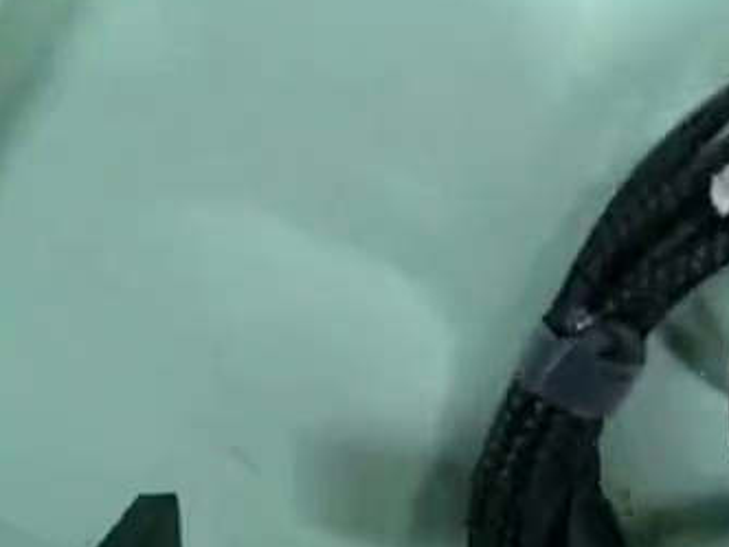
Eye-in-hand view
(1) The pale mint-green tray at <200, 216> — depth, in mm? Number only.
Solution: 173
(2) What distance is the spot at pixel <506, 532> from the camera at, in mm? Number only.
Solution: 170
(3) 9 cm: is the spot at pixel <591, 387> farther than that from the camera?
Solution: Yep
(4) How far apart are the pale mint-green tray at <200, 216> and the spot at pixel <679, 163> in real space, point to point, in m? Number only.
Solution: 0.094
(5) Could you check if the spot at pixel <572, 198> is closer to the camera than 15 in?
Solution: Yep
